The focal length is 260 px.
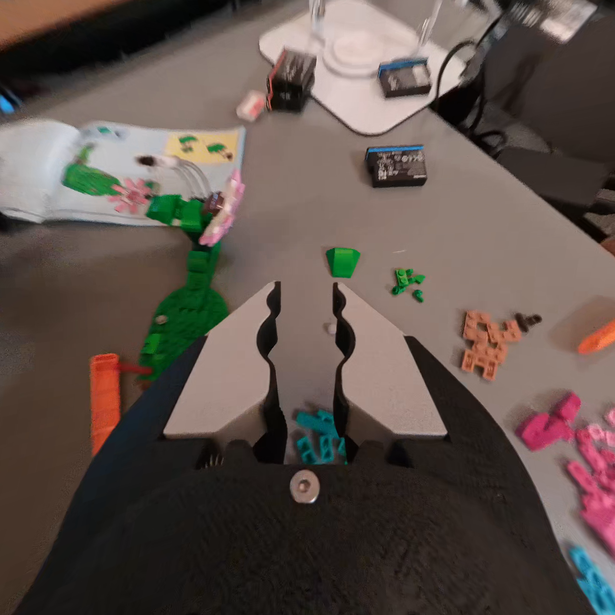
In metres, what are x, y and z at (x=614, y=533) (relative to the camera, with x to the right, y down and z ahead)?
(0.188, 0.139, 0.158)

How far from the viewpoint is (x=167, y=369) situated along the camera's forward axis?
8.1 centimetres

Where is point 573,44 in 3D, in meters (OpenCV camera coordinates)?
(0.268, -0.266, 0.261)

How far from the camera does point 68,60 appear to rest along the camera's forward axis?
32.9 centimetres

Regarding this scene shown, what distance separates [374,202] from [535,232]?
0.485 ft

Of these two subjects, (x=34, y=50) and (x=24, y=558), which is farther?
(x=34, y=50)

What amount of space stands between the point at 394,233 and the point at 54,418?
0.32m

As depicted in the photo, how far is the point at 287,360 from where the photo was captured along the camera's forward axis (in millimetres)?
208

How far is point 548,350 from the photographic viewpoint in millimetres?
203

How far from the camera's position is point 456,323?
21.2 cm

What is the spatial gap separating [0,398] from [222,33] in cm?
48.4

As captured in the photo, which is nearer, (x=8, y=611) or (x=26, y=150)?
(x=8, y=611)

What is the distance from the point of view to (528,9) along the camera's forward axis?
10.77 inches

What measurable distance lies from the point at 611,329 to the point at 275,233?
0.28 metres

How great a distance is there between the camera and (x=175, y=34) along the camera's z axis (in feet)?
1.22

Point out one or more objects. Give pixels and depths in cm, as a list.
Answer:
- small white-and-pink case [250, 104]: 28.9 cm

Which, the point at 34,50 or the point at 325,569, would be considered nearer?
the point at 325,569

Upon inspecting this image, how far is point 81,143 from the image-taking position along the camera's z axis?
281 mm
